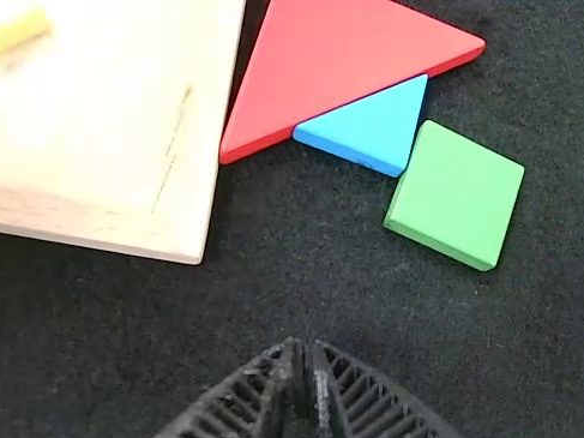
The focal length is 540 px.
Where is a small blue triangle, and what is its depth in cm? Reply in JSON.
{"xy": [371, 126], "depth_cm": 16.5}
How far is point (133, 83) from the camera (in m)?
0.150
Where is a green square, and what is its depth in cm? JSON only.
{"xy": [455, 196], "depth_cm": 16.4}
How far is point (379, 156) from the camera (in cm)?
16.3
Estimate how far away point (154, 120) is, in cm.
14.9
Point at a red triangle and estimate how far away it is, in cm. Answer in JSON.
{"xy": [342, 61], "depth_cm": 16.8}
